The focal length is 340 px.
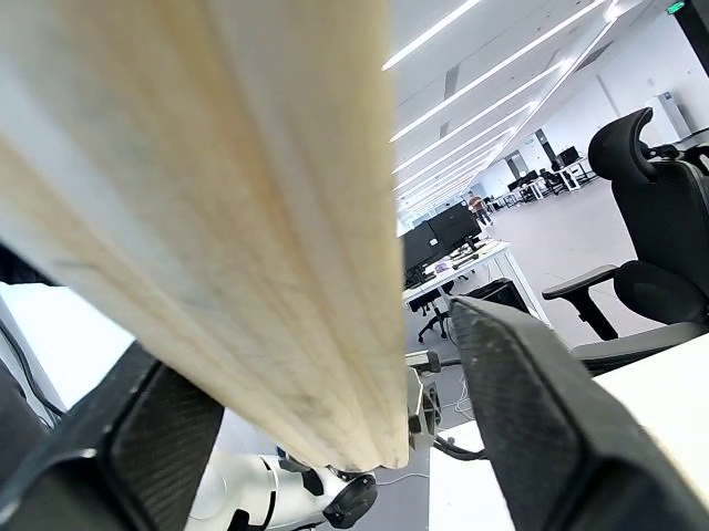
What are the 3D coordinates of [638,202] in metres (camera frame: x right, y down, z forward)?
(0.770, -0.225, 0.897)

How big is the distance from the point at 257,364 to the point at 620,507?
0.191 feet

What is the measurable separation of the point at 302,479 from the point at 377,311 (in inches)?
14.48

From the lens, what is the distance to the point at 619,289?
3.474 ft

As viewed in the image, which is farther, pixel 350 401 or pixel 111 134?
pixel 350 401

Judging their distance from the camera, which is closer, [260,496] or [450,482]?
[260,496]

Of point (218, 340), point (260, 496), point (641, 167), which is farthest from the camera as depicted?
point (641, 167)

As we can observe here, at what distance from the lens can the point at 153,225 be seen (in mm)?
41

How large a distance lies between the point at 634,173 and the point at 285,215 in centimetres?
111.0

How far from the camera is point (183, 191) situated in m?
0.039

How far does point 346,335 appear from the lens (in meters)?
0.060

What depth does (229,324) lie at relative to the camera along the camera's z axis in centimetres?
5.5

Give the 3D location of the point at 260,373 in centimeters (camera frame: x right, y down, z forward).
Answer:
(-1.7, 1.6, 6.4)

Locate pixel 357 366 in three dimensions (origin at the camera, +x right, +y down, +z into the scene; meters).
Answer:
(0.001, 0.016, 0.067)

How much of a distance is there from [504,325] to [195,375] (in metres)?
0.062

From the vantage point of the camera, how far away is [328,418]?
80 millimetres

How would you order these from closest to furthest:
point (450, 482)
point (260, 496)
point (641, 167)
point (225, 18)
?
1. point (225, 18)
2. point (260, 496)
3. point (450, 482)
4. point (641, 167)

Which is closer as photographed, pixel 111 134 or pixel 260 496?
pixel 111 134

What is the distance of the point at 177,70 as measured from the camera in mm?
32

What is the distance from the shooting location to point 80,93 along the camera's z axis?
0.032 meters

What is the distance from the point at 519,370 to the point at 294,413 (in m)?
0.048

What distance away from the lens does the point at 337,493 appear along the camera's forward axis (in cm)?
37.2
